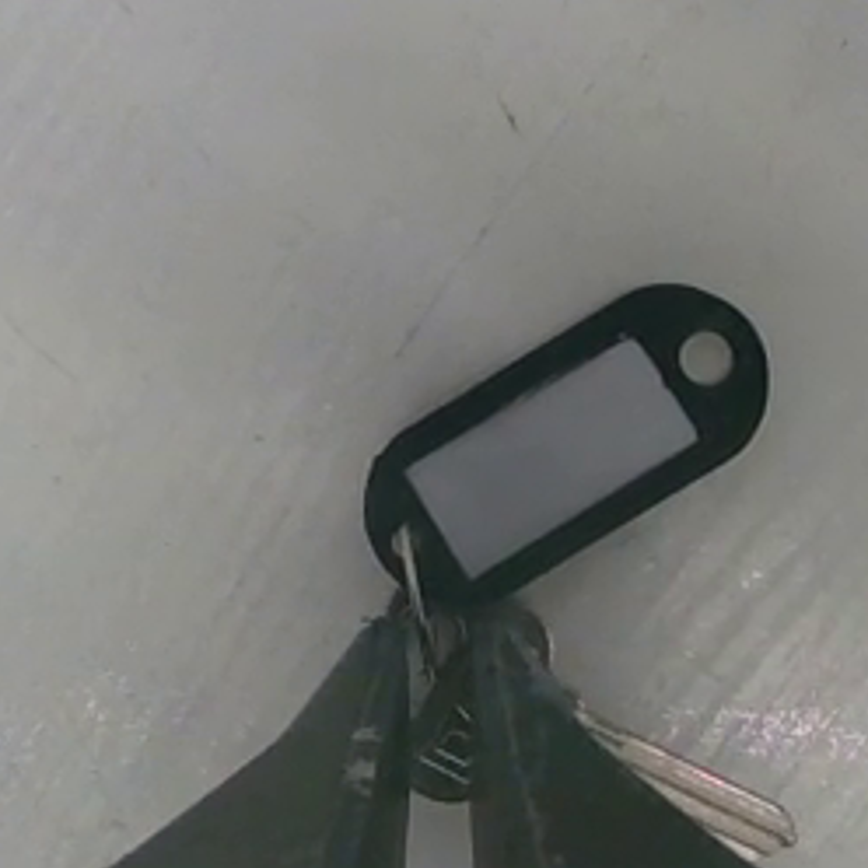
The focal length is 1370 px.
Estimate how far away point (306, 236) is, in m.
0.16
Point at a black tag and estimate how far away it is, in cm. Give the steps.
Position in the image: (649, 393)
Edges: (516, 360), (618, 527)
Span in the image = √((618 − 516)² + (527 − 360)²) = 196 px
Real span ≈ 2.2 cm
Depth = focal length × real span ÷ span in the image = 1370 × 2.2 ÷ 196 = 15.4 cm
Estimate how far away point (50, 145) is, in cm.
15.6
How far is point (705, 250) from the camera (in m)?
0.15
